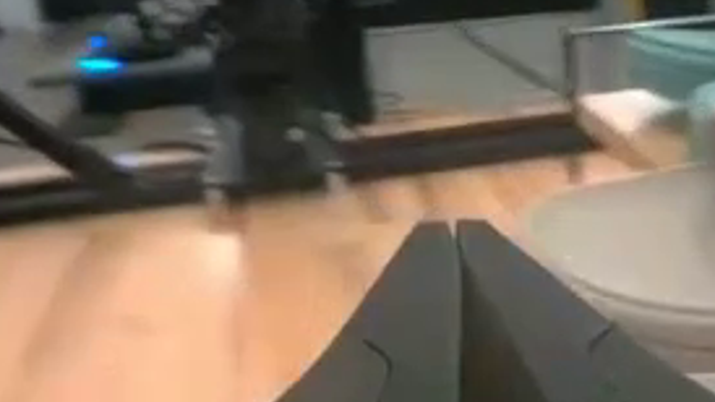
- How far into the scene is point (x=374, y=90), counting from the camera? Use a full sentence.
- In camera coordinates, point (x=374, y=90) has a depth of 1.142 metres.
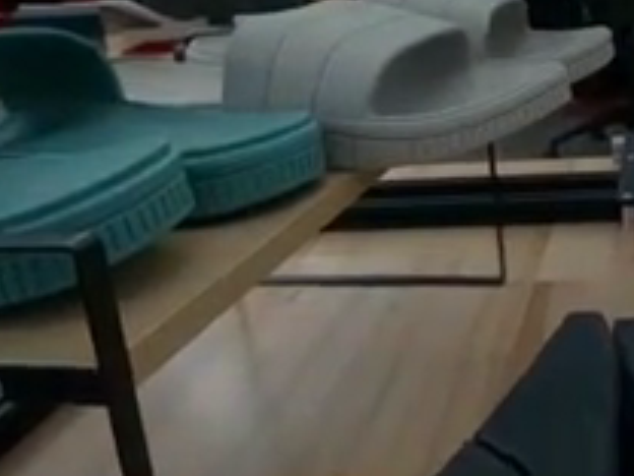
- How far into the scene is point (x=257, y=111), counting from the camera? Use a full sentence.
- In camera coordinates, point (x=257, y=111) has a depth of 0.434 metres.
